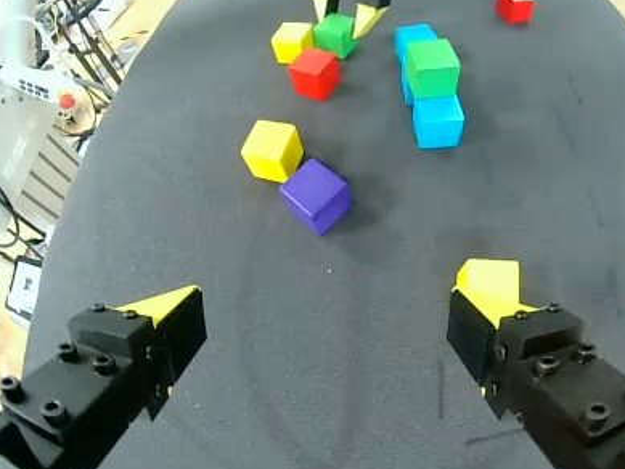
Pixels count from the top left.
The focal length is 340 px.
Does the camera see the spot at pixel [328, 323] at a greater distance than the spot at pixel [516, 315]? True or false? true
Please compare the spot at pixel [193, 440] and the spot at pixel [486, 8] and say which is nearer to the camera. the spot at pixel [193, 440]
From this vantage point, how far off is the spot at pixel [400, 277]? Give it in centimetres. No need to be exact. approx. 20 centimeters
